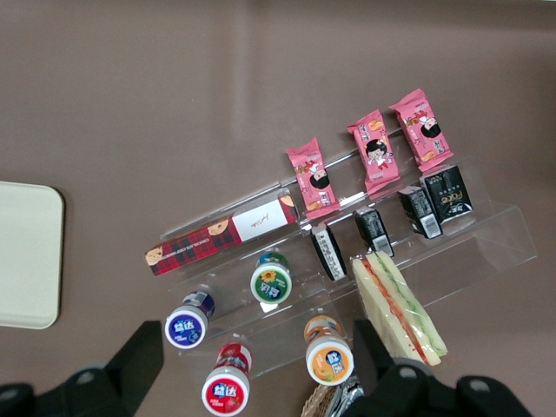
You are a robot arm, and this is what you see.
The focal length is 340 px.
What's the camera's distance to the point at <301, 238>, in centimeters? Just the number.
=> 57.0
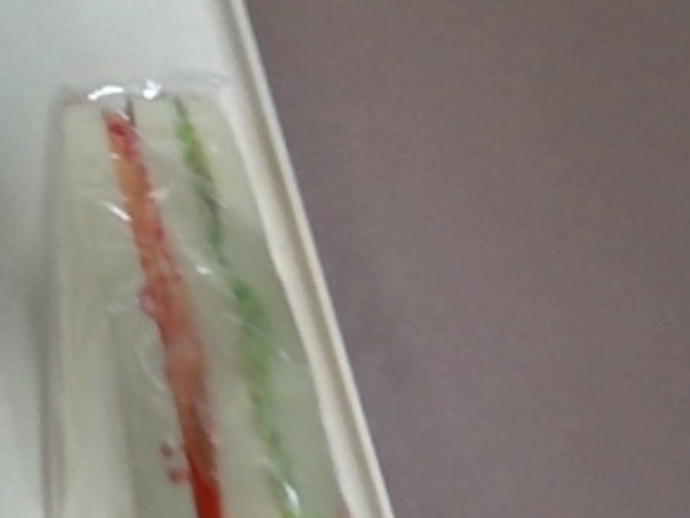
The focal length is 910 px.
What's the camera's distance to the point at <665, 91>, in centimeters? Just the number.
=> 31.6
